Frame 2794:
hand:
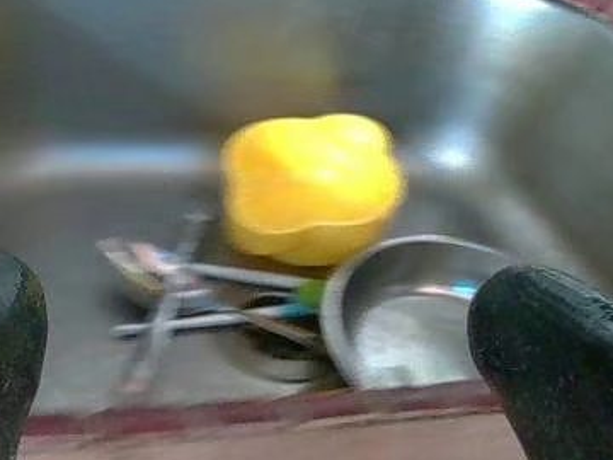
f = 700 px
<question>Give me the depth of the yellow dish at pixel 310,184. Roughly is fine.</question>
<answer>~414 mm</answer>
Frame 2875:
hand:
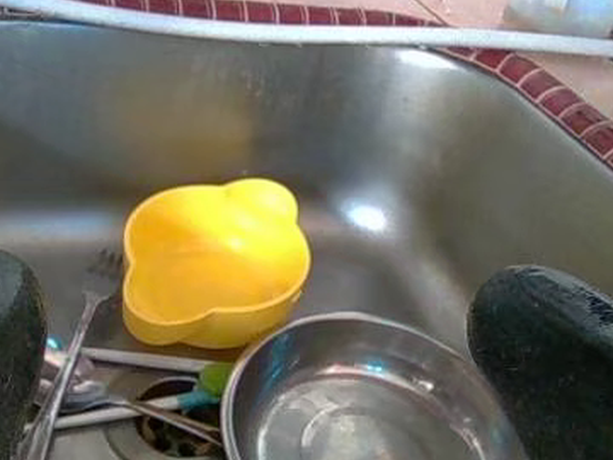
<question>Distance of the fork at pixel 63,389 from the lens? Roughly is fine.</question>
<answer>~332 mm</answer>
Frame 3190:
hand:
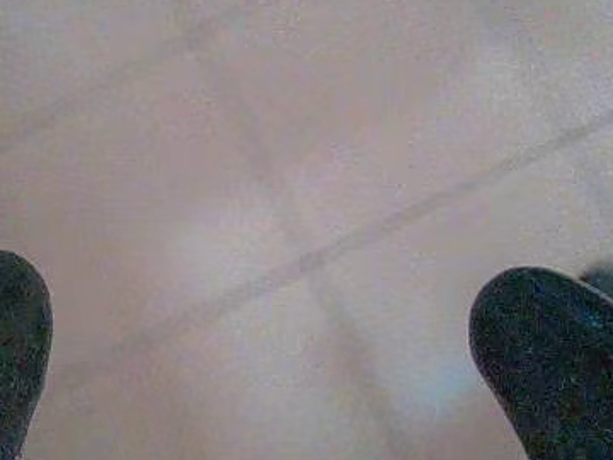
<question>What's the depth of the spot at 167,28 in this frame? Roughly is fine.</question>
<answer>~776 mm</answer>
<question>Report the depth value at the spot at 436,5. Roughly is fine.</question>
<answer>~742 mm</answer>
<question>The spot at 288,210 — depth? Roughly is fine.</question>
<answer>~731 mm</answer>
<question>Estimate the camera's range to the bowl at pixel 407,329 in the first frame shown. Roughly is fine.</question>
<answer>~390 mm</answer>
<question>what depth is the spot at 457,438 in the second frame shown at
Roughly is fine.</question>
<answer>~383 mm</answer>
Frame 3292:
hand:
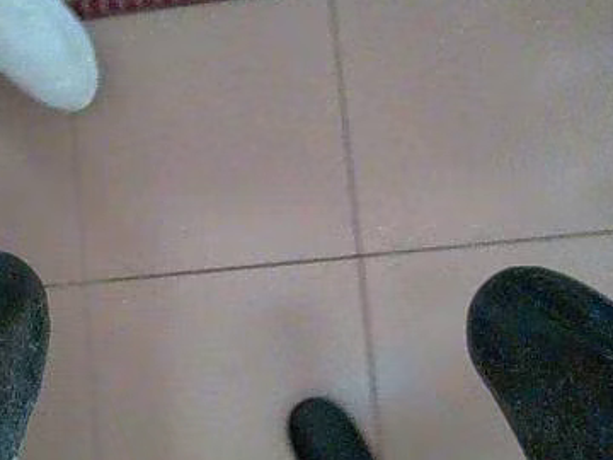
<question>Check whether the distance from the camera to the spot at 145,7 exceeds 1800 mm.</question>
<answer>No</answer>
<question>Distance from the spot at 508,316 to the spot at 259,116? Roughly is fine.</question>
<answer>~660 mm</answer>
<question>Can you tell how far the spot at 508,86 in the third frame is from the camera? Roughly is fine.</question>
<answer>~728 mm</answer>
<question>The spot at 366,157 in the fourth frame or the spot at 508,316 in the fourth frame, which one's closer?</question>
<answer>The spot at 508,316 in the fourth frame</answer>
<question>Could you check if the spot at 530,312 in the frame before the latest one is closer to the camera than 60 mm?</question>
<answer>No</answer>
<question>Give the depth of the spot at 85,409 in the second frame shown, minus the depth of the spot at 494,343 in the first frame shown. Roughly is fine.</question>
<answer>235 mm</answer>
